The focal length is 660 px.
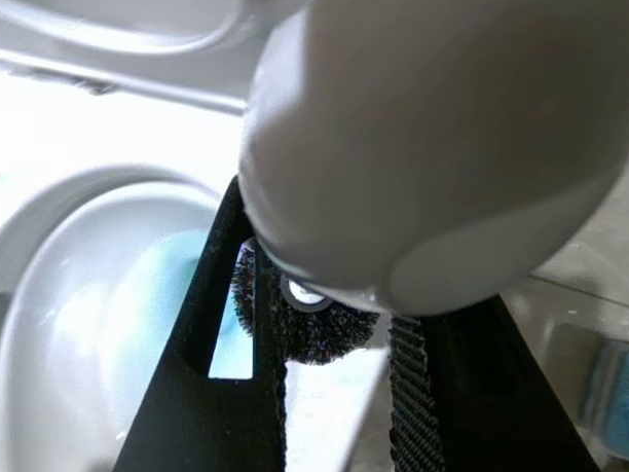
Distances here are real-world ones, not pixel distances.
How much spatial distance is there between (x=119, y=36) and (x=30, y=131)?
0.593 feet

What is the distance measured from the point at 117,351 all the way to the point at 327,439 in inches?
10.88

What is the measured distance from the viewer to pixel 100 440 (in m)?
0.620

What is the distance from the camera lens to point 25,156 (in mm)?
511

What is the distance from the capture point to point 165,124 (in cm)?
48.8

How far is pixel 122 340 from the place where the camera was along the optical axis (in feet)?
2.103

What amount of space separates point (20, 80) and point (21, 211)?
0.105m

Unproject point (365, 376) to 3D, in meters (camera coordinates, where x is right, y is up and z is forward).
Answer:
(0.034, -0.095, 0.452)

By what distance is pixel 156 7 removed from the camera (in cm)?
37.2

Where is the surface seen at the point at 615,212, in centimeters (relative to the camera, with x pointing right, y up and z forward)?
(35.9, 2.9, 81.6)

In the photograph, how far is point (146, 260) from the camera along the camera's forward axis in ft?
2.073

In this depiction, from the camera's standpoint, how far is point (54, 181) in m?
0.508

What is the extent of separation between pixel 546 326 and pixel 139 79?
0.592 metres

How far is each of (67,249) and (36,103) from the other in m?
0.142

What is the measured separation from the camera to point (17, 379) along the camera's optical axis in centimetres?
58.6

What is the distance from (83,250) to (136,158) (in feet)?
0.486

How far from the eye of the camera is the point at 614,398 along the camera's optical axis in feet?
2.138

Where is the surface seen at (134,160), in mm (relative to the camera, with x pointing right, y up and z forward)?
(-137, 57, 495)
